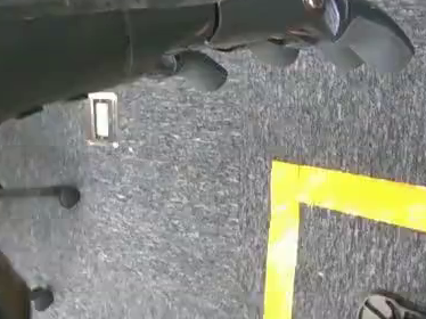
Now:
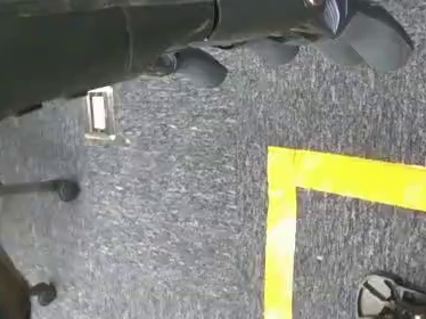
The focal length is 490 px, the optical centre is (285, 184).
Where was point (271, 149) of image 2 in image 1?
[275, 164]
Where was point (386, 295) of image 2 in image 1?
[387, 315]
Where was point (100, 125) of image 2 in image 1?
[103, 132]
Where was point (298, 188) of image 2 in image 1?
[302, 204]
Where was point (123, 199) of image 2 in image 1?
[124, 208]
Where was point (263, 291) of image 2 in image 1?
[263, 305]
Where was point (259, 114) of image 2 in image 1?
[264, 128]
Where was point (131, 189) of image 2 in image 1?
[132, 198]
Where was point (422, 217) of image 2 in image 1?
[425, 238]
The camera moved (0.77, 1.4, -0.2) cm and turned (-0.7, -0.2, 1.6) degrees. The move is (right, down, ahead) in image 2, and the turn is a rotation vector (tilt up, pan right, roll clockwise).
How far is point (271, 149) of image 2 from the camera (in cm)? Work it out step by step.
Same point in image 1: (275, 164)
Lens distortion: small
Without the rotation = (275, 164) rotated by (0.7, 0.2, -1.6) degrees = (276, 158)
Shift in y = 158 - 149 = 9 px, too small to triangulate
Depth by eye ≈ 74.6 cm
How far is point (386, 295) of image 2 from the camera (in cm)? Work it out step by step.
Same point in image 1: (387, 315)
Lens distortion: small
Without the rotation = (387, 315) rotated by (0.7, 0.2, -1.6) degrees = (392, 306)
Shift in y = 306 - 295 = 11 px
Pixels from centre = 306 - 184 = 122 px
Depth = (focal length · move down - pixels from centre · move ahead) / shift = (490 · 1.4 - 122 · (-0.2)) / 11 = (686 - (-24.4)) / 11 = 710.4 / 11 = 64.6 cm
